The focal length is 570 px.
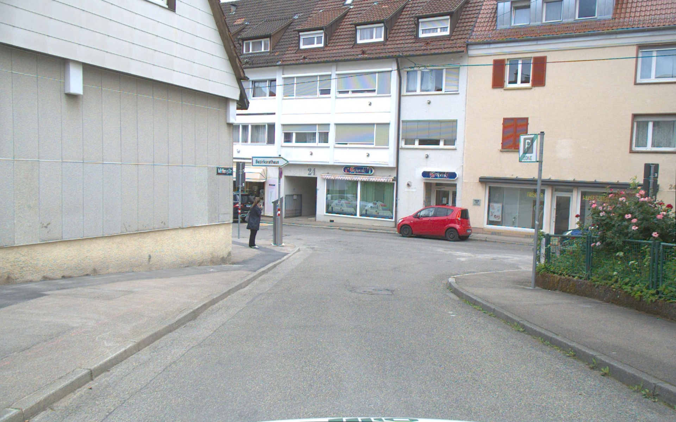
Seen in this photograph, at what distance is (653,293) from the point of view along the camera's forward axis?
329 inches

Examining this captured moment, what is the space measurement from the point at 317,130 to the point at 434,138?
7376 millimetres

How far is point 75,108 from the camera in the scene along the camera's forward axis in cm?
952

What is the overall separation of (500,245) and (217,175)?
52.4 feet

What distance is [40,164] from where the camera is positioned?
892cm

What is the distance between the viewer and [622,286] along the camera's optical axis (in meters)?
9.28

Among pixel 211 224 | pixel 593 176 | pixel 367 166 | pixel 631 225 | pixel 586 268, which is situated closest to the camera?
pixel 631 225

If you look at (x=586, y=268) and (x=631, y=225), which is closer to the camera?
(x=631, y=225)

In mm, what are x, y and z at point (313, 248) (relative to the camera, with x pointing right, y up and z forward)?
(-1174, -1559, 22618)

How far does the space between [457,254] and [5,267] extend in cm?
1595

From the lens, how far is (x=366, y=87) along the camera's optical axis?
32.4 m

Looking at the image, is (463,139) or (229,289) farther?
(463,139)

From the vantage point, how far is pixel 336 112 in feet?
110

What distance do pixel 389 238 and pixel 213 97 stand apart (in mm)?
15565

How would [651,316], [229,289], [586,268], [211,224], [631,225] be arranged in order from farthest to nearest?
1. [211,224]
2. [586,268]
3. [229,289]
4. [631,225]
5. [651,316]

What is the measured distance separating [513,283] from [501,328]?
5.32m

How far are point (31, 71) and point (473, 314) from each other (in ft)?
25.7

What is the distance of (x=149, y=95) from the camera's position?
11.1 m

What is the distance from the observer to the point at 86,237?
32.1 ft

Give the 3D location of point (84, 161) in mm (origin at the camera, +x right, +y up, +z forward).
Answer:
(-4429, 743, 9730)

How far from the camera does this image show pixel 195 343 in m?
6.58

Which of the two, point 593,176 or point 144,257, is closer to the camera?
point 144,257

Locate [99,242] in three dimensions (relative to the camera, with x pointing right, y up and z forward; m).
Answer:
(-4.37, -0.60, 10.16)
